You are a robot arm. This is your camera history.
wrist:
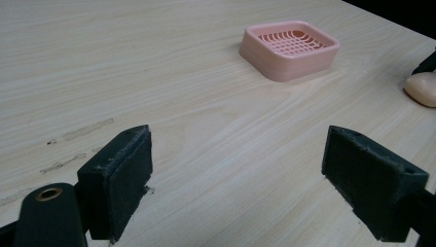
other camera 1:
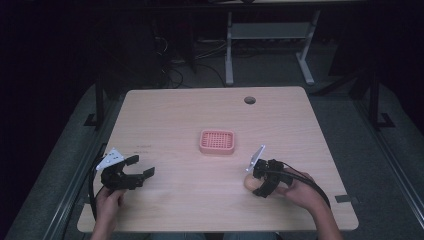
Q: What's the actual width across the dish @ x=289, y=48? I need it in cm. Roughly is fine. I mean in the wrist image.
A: 13cm
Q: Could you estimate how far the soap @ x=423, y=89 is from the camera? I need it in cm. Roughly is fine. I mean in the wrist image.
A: 29cm
